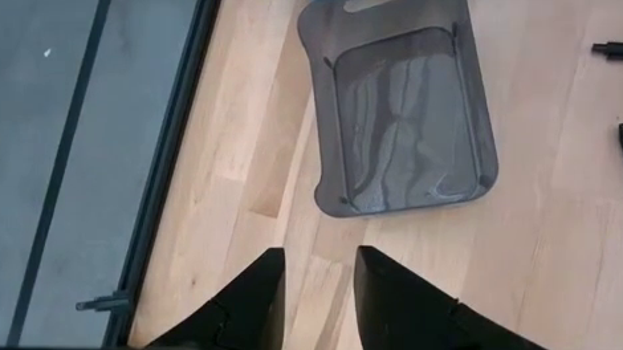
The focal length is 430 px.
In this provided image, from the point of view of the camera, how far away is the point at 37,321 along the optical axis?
1700 millimetres

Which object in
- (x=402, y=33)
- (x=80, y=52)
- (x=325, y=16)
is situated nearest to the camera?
(x=325, y=16)

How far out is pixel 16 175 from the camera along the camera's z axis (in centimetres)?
190.4

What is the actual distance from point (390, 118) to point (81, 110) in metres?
1.786

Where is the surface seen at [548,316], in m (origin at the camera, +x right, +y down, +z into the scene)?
(0.192, 0.115, 0.356)

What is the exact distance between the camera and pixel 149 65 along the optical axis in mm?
1734

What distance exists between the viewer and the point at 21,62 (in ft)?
6.664

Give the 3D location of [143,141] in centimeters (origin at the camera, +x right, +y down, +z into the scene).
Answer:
(-67.1, -13.5, 167.4)

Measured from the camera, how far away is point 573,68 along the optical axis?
0.385m

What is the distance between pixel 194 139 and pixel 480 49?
0.319 meters

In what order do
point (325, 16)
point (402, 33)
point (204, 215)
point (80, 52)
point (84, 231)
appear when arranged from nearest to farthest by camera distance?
point (325, 16), point (402, 33), point (204, 215), point (84, 231), point (80, 52)

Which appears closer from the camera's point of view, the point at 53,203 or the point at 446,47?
the point at 446,47

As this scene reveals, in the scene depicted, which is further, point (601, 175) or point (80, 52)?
point (80, 52)

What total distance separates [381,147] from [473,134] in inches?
3.31

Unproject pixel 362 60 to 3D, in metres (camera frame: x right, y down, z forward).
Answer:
(0.051, -0.118, 0.453)

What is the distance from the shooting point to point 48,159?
1.848 meters

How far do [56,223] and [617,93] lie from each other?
195.7cm

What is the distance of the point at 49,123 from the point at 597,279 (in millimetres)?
2120

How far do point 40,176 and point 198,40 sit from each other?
1.724 metres

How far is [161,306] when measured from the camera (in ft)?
1.572

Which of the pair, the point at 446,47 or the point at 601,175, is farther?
the point at 446,47

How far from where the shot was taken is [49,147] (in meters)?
1.858

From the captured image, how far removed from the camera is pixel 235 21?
1.696 feet
